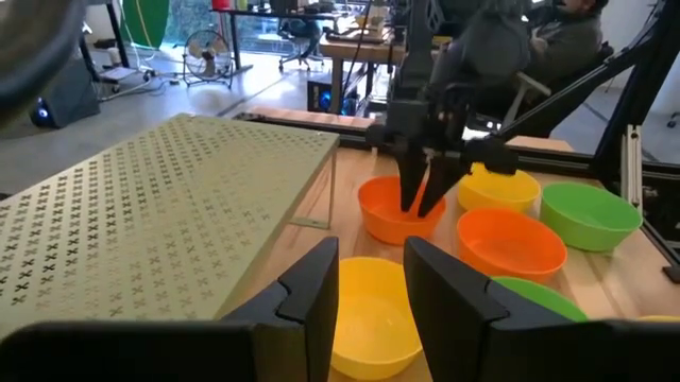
| forward TCP travel left to the green bowl @ (534, 288) | 18.6 cm. |
| forward TCP travel left to the orange bowl @ (390, 224) | 29.0 cm. |
| end effector line-up move for the green bowl @ (534, 288) | 17.7 cm to the right, 14.4 cm down. |
| the orange bowl @ (390, 224) offset from gripper (L/R) | 4.8 cm to the right. |
